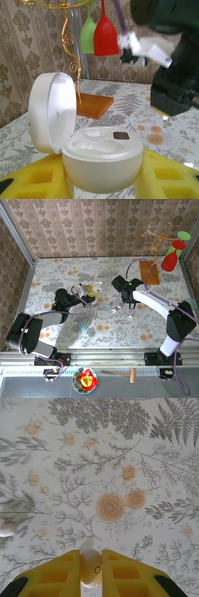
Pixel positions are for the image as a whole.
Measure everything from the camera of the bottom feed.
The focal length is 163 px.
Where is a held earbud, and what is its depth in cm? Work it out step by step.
Pixel: (90, 566)
Edges: (90, 549), (90, 588)
Apparent size = 588 - 549 = 39 px
Physical size ~ 2.2 cm
Depth = focal length * physical size / apparent size = 163 * 2.2 / 39 = 9.2 cm
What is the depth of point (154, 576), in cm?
6.2
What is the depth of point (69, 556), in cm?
8.3
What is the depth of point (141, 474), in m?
0.235
